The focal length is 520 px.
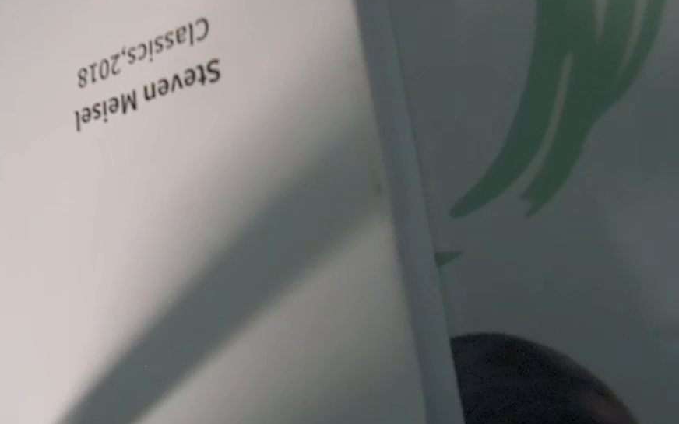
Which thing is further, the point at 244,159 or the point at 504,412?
the point at 504,412

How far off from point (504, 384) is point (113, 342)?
74 mm

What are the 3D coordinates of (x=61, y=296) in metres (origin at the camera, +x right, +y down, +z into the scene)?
(-0.052, 0.015, 0.090)

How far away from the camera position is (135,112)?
0.300ft

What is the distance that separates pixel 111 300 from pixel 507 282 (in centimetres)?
7.4

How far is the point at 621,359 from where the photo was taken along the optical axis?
0.318 feet

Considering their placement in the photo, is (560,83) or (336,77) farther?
(560,83)

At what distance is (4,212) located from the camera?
0.320 ft

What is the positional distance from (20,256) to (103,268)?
2.2 cm

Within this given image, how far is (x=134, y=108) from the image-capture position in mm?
92

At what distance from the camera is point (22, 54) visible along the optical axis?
10.2cm

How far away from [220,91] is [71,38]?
38 millimetres

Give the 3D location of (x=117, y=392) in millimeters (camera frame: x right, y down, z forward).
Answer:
(-37, 28, 82)

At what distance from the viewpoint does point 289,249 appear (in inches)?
3.10

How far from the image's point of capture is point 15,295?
9.3 centimetres

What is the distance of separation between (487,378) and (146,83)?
8.5 cm

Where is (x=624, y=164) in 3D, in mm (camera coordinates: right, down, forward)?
(44, -7, 96)

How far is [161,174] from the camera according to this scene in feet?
0.288

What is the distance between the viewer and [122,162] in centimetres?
9.0

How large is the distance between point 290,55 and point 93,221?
45 millimetres

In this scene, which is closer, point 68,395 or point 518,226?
point 68,395
